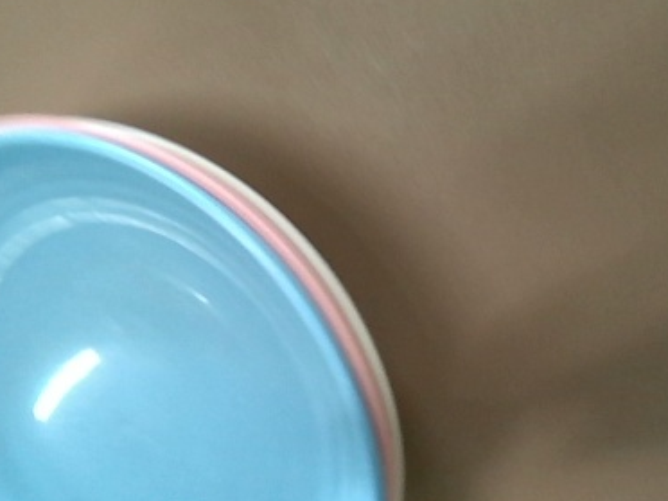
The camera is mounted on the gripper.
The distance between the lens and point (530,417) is 20.4 cm.
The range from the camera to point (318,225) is 21.4 cm.
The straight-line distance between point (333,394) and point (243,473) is 4.7 cm.
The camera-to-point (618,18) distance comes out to 17.3 cm.
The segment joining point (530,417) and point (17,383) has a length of 17.6 cm.
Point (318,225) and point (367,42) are 5.5 cm apart.
